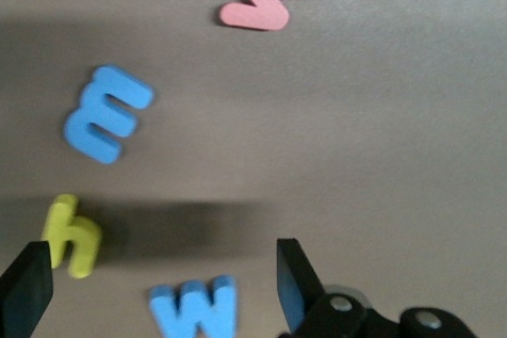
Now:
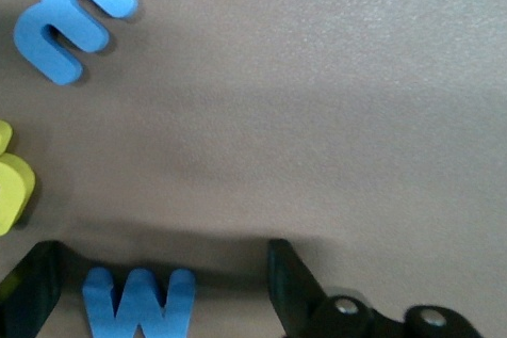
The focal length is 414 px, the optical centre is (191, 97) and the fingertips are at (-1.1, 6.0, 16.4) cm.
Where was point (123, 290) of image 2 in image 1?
[180, 297]
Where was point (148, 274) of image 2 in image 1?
[197, 282]
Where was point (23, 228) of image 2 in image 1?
[100, 267]
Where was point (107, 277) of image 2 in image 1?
[168, 289]
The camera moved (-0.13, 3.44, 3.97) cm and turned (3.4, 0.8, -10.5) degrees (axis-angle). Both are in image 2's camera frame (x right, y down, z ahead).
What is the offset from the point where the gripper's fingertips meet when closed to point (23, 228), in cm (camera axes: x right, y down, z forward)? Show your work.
Match in image 1: (100, 267)
Lens distortion: small
Corrected for the turn = (100, 267) rotated by (-3.4, -0.8, 10.5) degrees = (59, 276)
Shift in y = 276 - 228 = 48 px
Pixels from centre = 276 - 97 = 179 px
Depth = (focal length · move down - pixels from centre · move ahead) / shift = (414 · 3.44 - 179 · 3.97) / 48 = (1424.16 - 710.63) / 48 = 713.53 / 48 = 14.9 cm
Right of the camera = (x - centre x) · depth / focal length = (23 - 191) · 14.9 / 414 = -6.0 cm
Down from the camera = (y - centre y) · depth / focal length = (228 - 97) · 14.9 / 414 = 4.7 cm
From the fingertips = (right, down, depth) - fingertips = (-6.0, 4.7, 14.9) - (-1.1, 6.0, 16.4) = (-4.9, -1.3, -1.5) cm
Between the fingers? maybe
